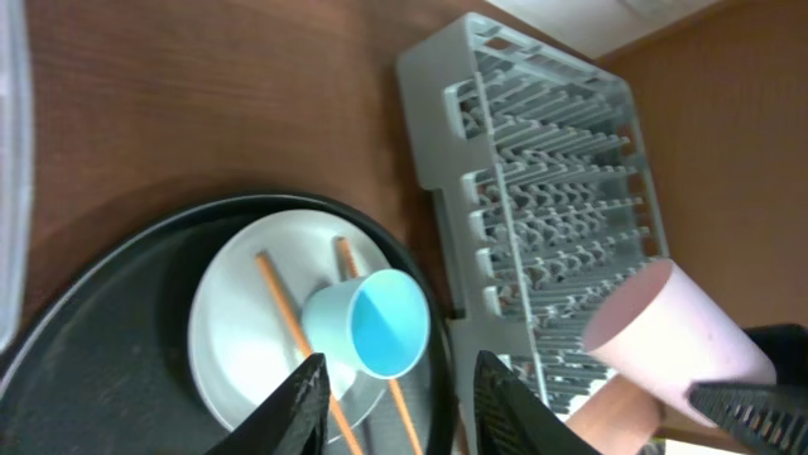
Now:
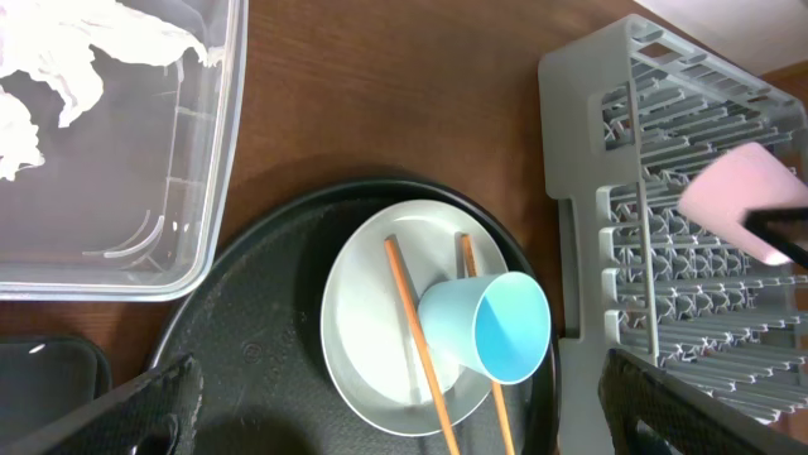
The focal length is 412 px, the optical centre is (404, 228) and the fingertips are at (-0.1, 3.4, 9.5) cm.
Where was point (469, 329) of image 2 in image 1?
[345, 333]
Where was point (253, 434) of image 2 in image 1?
out of view
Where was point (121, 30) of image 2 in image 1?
out of view
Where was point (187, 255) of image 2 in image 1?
out of view
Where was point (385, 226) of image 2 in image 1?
[254, 243]
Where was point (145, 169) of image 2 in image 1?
out of view
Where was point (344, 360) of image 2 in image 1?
[229, 391]
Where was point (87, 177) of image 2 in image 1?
out of view
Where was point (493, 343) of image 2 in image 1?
[375, 340]
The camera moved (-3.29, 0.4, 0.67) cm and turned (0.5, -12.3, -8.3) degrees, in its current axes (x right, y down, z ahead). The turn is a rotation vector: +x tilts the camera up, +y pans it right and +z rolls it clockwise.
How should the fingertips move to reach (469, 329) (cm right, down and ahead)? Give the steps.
Match in image 1: (345, 333)
Lens distortion: small
Without the rotation = (345, 333) rotated by (-0.5, 12.3, 8.3) degrees = (419, 332)
Parallax in x = 419 - 469 = -50 px
Pixels from centre = 419 - 404 = 15 px
Depth = (focal length · move right - pixels from centre · move ahead) / parallax = (412 · (-3.29) - 15 · 0.67) / (-50) = (-1355.48 - 10.05) / (-50) = -1365.53 / (-50) = 27.3 cm
Right of the camera = (x - centre x) · depth / focal length = (469 - 404) · 27.3 / 412 = 4.3 cm
Down from the camera = (y - centre y) · depth / focal length = (329 - 228) · 27.3 / 412 = 6.7 cm
From the fingertips = (right, down, depth) - fingertips = (4.3, 6.7, 27.3) - (-0.1, 3.4, 9.5) = (4.4, 3.3, 17.8) cm
Between the fingers? no
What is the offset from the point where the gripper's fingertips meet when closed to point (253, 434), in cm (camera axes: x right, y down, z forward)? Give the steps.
Match in image 1: out of view, so can't triangulate
Depth by eye ≈ 27.7 cm
Right of the camera ≈ -10.3 cm
Down from the camera ≈ 14.0 cm
From the fingertips = (right, down, depth) - fingertips = (-10.3, 14.0, 27.7) - (-0.1, 3.4, 9.5) = (-10.2, 10.6, 18.2) cm
Between the fingers? no
